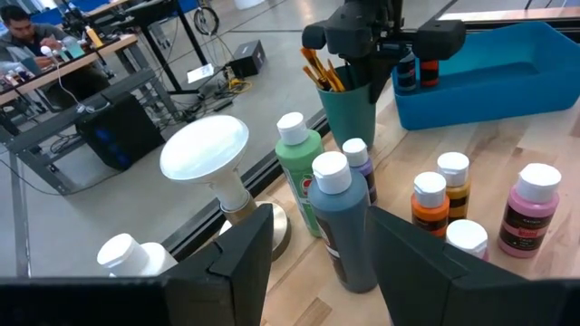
> With one ping from a sonar on the camera, would it pick up the echo off the teal cup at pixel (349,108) after the one off the blue-labelled bottle at pixel (339,190)?
yes
> If the blue-labelled bottle at pixel (339,190) and the teal cup were towed in a line straight toward the camera, would the teal cup be in front?
no
> In a left-right flipped copy of this image, is the teal cup to the right or left of the gripper?
left
